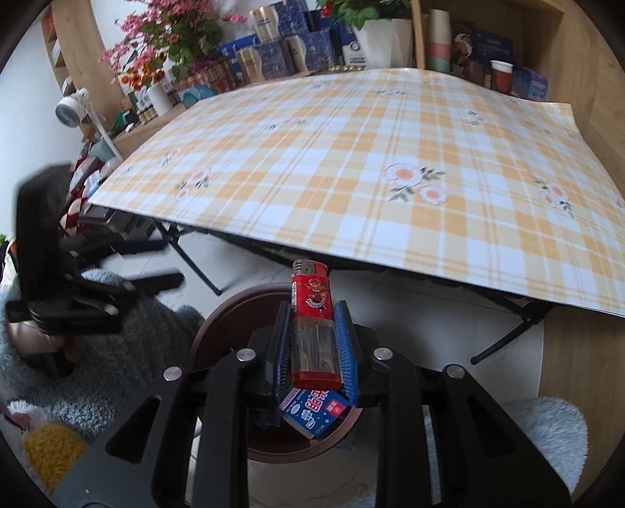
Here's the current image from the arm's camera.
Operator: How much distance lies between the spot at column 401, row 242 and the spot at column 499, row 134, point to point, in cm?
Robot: 28 centimeters.
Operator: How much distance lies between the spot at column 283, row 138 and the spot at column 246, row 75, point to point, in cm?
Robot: 77 centimeters.
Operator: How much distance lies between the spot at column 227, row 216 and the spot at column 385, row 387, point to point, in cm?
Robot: 21 centimeters.
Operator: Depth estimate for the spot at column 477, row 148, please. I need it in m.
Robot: 0.23 meters.
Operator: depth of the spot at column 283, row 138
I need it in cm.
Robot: 31 centimeters.
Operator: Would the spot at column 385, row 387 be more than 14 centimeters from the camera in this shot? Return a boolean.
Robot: False
